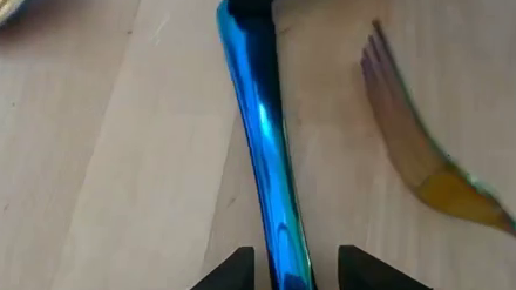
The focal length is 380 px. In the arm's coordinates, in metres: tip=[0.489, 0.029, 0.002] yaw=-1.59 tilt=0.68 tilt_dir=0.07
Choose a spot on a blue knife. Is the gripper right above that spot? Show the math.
Blue knife: at (269, 163)
Going straight down, the gripper lands at: (298, 268)
Gap right in the image ≈ -0.008 m
Gap up in the image ≈ 0.031 m
Image right, in the arm's axes = (cos(yaw), sin(yaw)) = (cos(-1.59), sin(-1.59)) = (-0.019, -1.000)
Image up, in the arm's axes = (-sin(yaw), cos(yaw)) = (1.000, -0.019)
Move = gap right × image right + gap up × image up = -0.008 × (-0.019, -1.000) + 0.031 × (1.000, -0.019) = (0.031, 0.007) m
Goal = tip + move = (0.489, 0.029) + (0.031, 0.007) = (0.520, 0.036) m
Length of the move = √(0.031² + 0.007²) = 0.032 m
Lined up (within 0.02 m)? 0.032 ≥ 0.02, so no
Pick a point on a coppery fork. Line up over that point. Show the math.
Coppery fork: at (436, 174)
Going straight down, the gripper lands at: (298, 268)
Gap right in the image ≈ 0.038 m
Gap up in the image ≈ 0.022 m
Image right, in the arm's axes = (cos(yaw), sin(yaw)) = (cos(-1.59), sin(-1.59)) = (-0.019, -1.000)
Image up, in the arm's axes = (-sin(yaw), cos(yaw)) = (1.000, -0.019)
Move = gap right × image right + gap up × image up = 0.038 × (-0.019, -1.000) + 0.022 × (1.000, -0.019) = (0.021, -0.038) m
Goal = tip + move = (0.489, 0.029) + (0.021, -0.038) = (0.510, -0.009) m
Length of the move = √(0.021² + (-0.038)²) = 0.043 m
Lined up already (within 0.02 m)? 0.043 ≥ 0.02, so no
